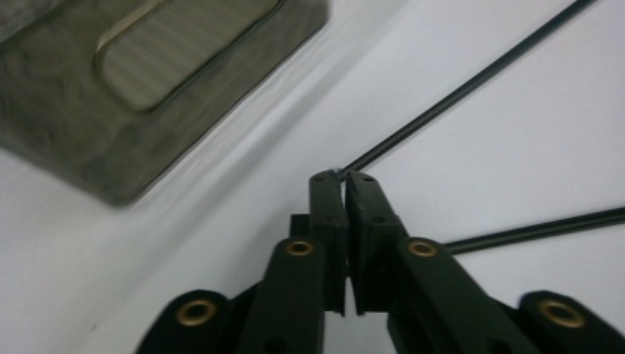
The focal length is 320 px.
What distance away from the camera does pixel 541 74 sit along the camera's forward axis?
155 millimetres

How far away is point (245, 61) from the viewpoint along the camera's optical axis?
146 mm

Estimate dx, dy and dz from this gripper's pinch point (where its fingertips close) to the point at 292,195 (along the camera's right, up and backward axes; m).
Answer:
(-0.019, -0.001, -0.030)

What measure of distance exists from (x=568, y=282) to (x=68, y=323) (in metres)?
0.198

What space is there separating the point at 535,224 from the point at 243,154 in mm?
129

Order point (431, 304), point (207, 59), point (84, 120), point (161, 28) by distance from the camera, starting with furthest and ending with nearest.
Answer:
point (161, 28) > point (207, 59) > point (84, 120) > point (431, 304)

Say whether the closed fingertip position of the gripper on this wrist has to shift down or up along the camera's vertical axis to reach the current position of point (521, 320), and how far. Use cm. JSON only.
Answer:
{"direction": "down", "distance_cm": 1.8}

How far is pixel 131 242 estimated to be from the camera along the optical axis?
142 mm

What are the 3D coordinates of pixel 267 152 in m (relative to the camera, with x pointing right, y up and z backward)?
(-0.022, 0.012, -0.153)

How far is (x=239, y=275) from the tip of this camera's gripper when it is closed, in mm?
55

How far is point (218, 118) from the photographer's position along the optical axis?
0.156 m

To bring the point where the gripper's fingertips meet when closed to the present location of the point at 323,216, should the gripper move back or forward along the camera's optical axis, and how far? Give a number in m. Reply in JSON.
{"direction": "back", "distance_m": 0.033}

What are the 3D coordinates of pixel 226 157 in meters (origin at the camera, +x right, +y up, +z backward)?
(-0.042, 0.010, -0.154)

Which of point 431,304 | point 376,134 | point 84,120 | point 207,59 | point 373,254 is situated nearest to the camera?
point 431,304

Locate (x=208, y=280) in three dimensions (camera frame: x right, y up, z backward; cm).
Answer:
(-4.3, -4.3, -13.2)

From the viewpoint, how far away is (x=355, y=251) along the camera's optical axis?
81mm

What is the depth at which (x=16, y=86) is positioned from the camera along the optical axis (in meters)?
0.084

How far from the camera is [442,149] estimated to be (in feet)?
0.474

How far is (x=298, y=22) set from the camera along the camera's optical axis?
161 millimetres

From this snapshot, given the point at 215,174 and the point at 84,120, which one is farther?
the point at 215,174

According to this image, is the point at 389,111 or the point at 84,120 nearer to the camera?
the point at 84,120

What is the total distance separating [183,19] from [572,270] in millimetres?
226

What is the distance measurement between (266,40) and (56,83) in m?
0.086

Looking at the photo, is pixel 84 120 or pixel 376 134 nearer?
pixel 84 120

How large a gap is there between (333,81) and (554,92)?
0.105 metres

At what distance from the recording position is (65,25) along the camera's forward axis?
0.085m

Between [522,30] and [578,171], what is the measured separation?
82 mm
